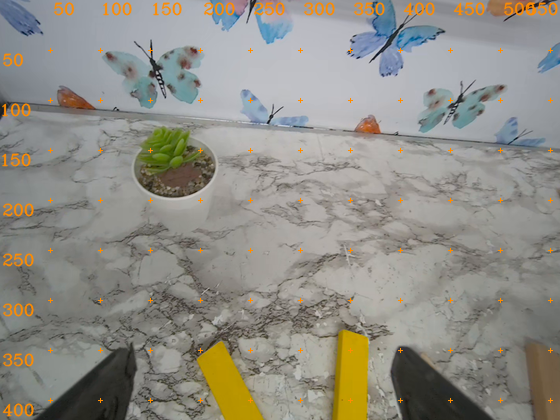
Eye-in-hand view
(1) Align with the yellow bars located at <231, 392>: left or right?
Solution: Left.
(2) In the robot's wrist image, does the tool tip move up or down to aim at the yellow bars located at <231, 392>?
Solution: Down.
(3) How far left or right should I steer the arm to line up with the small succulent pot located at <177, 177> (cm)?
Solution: 8.5 cm to the left.
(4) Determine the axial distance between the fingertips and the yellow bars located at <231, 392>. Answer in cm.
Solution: 8.6 cm.
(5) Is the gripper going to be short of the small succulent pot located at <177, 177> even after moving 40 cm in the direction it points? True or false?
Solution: False.
